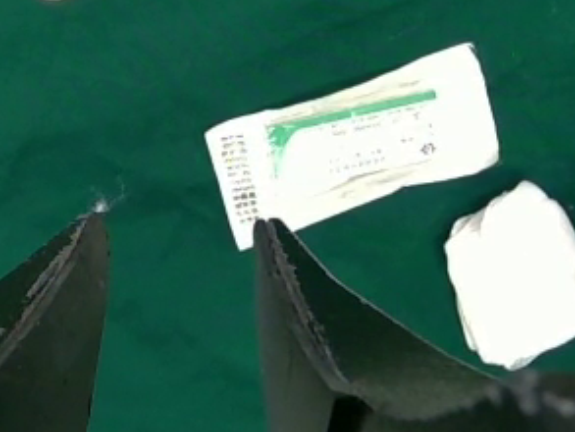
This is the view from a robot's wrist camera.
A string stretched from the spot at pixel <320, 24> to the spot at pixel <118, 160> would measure 4.3 inches.
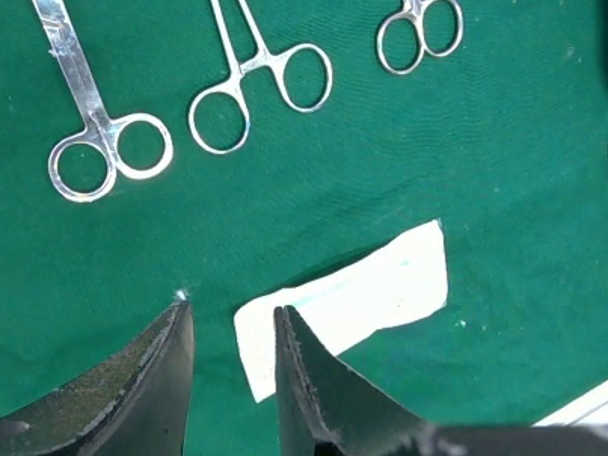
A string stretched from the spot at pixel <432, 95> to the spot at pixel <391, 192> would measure 2.1 inches.
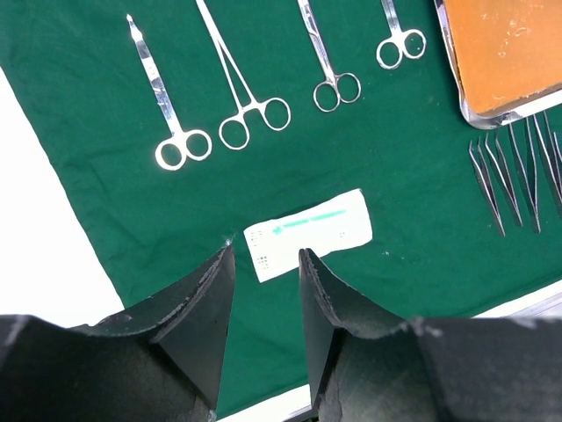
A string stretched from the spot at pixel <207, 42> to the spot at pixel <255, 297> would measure 9.9 inches.
